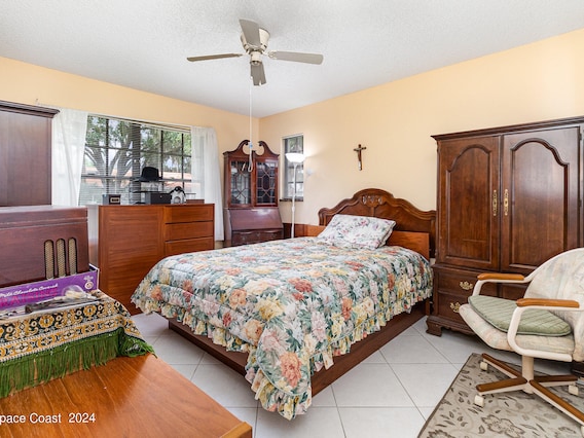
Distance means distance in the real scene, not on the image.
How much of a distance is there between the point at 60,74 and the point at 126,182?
4.47 feet

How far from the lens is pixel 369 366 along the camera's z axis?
2374 millimetres

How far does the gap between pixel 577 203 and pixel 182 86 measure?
410 cm

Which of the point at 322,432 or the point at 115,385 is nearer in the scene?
the point at 115,385

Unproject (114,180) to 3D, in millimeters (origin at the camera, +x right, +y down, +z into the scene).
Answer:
(-2291, -497, 3778)

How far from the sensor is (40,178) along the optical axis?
105 cm

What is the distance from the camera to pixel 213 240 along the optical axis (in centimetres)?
404

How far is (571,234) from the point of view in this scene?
234 cm

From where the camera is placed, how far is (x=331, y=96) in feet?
13.8

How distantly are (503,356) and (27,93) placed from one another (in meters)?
5.18

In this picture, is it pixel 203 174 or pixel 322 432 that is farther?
pixel 203 174

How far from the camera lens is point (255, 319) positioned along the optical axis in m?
1.79

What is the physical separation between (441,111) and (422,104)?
0.24 meters

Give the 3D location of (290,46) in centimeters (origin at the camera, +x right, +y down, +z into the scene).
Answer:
(-2, -161, 282)

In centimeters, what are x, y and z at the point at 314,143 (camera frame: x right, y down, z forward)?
(32, -115, 458)

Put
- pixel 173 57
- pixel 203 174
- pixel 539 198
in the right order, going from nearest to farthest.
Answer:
1. pixel 539 198
2. pixel 173 57
3. pixel 203 174

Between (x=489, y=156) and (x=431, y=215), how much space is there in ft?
2.91

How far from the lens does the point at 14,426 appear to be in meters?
0.56

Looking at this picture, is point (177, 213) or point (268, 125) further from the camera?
point (268, 125)

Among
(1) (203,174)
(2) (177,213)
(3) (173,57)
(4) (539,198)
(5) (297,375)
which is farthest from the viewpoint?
(1) (203,174)

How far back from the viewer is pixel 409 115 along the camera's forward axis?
3.60 metres

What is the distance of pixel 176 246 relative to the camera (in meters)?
3.64

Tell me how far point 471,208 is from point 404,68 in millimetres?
1687
